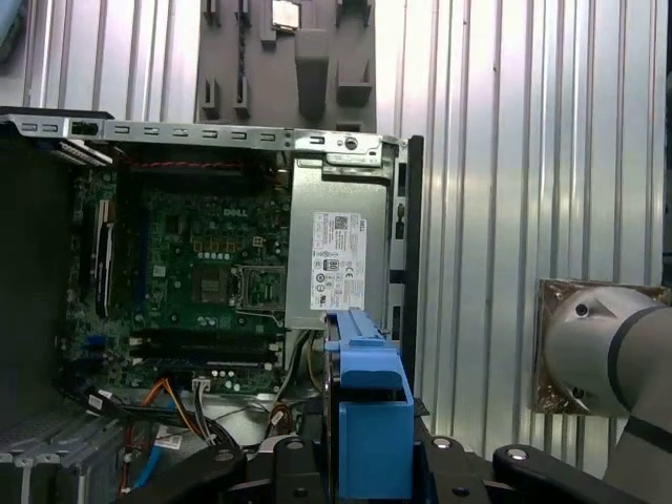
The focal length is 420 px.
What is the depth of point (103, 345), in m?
0.454
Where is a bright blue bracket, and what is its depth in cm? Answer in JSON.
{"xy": [374, 427], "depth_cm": 11.4}
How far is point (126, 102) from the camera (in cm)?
49.0
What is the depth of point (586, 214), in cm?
51.0
